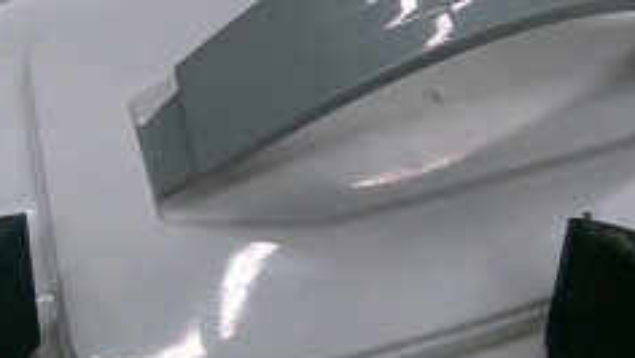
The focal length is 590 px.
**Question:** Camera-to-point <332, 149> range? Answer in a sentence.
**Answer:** I'd estimate 10.8 centimeters.

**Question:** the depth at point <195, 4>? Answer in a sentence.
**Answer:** It's 15.1 centimeters away.

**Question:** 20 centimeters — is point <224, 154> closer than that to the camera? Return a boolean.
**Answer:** true

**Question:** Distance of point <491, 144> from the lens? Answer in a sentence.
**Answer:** It's 11.4 centimeters away.

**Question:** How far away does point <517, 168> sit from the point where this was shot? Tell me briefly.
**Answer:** Depth: 11.1 centimeters.

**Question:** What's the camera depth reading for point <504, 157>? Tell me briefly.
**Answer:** 11.2 centimeters or so.

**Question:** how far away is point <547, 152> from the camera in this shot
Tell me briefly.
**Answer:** Maybe 11.5 centimeters.

